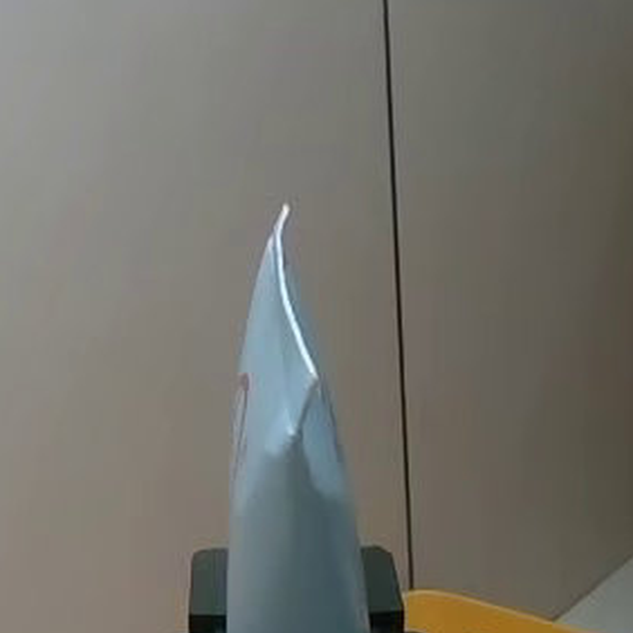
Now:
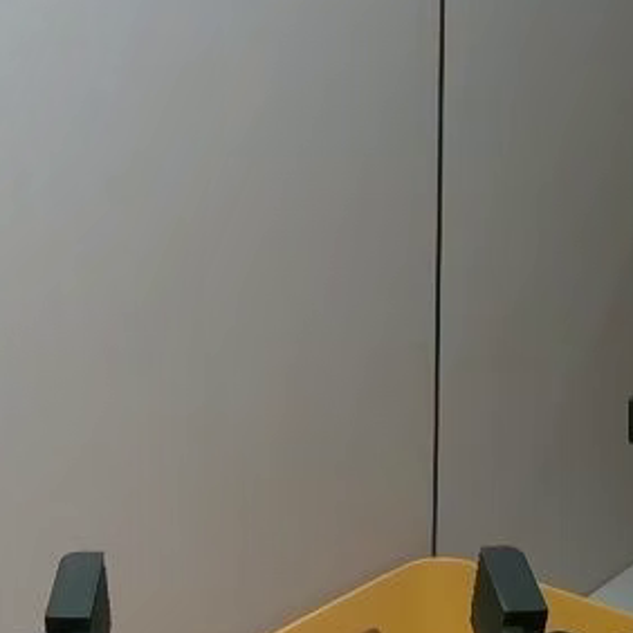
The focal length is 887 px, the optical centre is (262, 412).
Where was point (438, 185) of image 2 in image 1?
[394, 227]
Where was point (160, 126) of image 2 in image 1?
[114, 196]
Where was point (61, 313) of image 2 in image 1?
[25, 388]
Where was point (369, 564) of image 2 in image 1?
hidden
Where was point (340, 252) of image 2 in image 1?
[300, 302]
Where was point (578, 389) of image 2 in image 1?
[544, 412]
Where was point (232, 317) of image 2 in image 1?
[196, 376]
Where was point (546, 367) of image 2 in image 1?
[512, 393]
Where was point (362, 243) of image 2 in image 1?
[322, 291]
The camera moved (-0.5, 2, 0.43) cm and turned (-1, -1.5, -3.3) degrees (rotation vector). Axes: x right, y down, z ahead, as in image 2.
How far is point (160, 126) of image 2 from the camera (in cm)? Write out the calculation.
In image 1: (114, 196)
Lens distortion: small
Corrected for the turn = (114, 196) rotated by (1, 1.5, 3.3) degrees = (150, 173)
Parallax in y = 173 - 126 = 47 px
Pixels from centre = 173 - 412 = -239 px
Depth = (focal length * move down - pixels from centre * move ahead) / parallax = (887 * 2 - (-239) * 0.43) / 47 = (1774 - (-102.77)) / 47 = 1876.77 / 47 = 39.9 cm
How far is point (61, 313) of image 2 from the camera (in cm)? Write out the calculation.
In image 1: (25, 388)
Lens distortion: small
Corrected for the turn = (25, 388) rotated by (1, 1.5, 3.3) degrees = (52, 360)
Parallax in y = 360 - 313 = 47 px
Pixels from centre = 360 - 412 = -52 px
Depth = (focal length * move down - pixels from centre * move ahead) / parallax = (887 * 2 - (-52) * 0.43) / 47 = (1774 - (-22.36)) / 47 = 1796.36 / 47 = 38.2 cm
